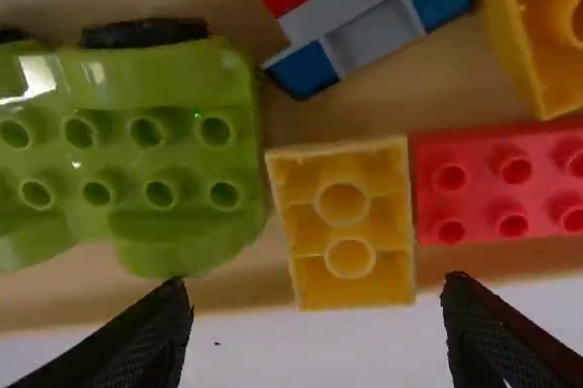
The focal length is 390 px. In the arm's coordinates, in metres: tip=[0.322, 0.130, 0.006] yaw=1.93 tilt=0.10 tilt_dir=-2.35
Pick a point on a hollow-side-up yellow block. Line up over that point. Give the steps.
Hollow-side-up yellow block: at (348, 230)
Going straight down, the gripper lands at: (319, 268)
Offset right in the picture: about 0.008 m
Offset up in the picture: about 0.013 m
Picture right, in the arm's axes = (cos(yaw), sin(yaw)) = (cos(1.93), sin(1.93)) = (-0.352, 0.936)
Picture up, in the arm's axes = (-sin(yaw), cos(yaw)) = (-0.936, -0.352)
Move = offset right * picture right + offset up * picture up = 0.008 * (-0.352, 0.936) + 0.013 * (-0.936, -0.352) = (-0.015, 0.003) m
Target = tip + move = (0.322, 0.130) + (-0.015, 0.003) = (0.307, 0.133) m
Length of the move = sqrt((-0.015)^2 + 0.003^2) = 0.015 m
Lined up before moving (within 0.02 m)? 0.015 < 0.02, so yes
